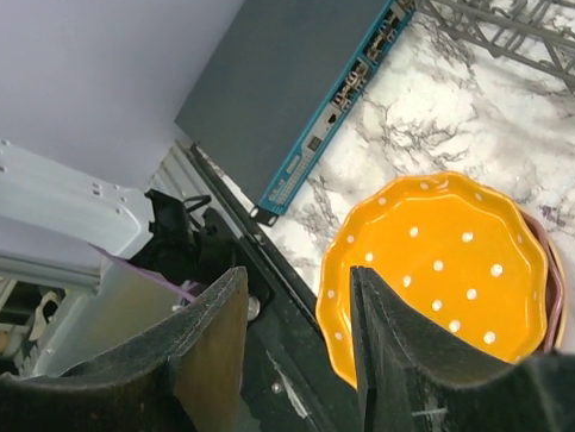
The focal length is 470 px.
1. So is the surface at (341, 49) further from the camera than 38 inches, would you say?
No
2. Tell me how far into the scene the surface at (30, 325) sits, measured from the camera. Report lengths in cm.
252 centimetres
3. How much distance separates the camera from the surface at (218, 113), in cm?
68 centimetres
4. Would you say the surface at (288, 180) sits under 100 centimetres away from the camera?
Yes
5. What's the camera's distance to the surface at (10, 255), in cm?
78 centimetres
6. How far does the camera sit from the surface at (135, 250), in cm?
51 centimetres
